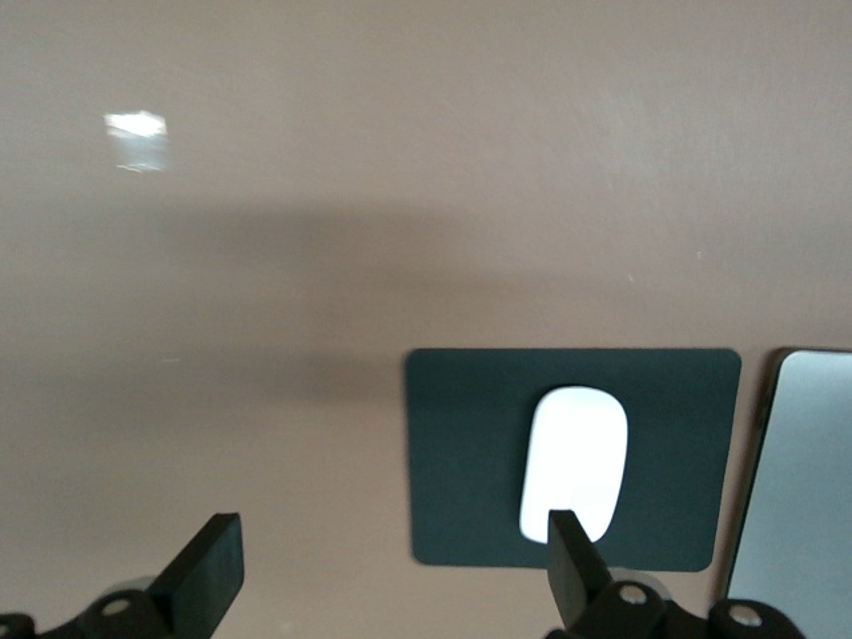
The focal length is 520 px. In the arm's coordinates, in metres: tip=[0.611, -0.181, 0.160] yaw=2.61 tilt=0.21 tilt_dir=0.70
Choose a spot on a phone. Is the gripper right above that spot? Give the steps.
Phone: pixel (794, 551)
Going straight down, the gripper lands at: (431, 351)
Offset right in the picture ≈ 0.240 m
Offset up in the picture ≈ -0.140 m
Picture right, in the arm's axes = (cos(yaw), sin(yaw)) = (cos(2.61), sin(2.61)) = (-0.862, 0.507)
Picture up, in the arm's axes = (-sin(yaw), cos(yaw)) = (-0.507, -0.862)
Move = offset right · picture right + offset up · picture up = 0.240 · (-0.862, 0.507) + (-0.140) · (-0.507, -0.862) = (-0.136, 0.242) m
Goal = tip + move = (0.611, -0.181) + (-0.136, 0.242) = (0.475, 0.061) m
Length of the move = √((-0.136)² + 0.242²) = 0.278 m
Lined up (within 0.02 m)? 0.278 ≥ 0.02, so no
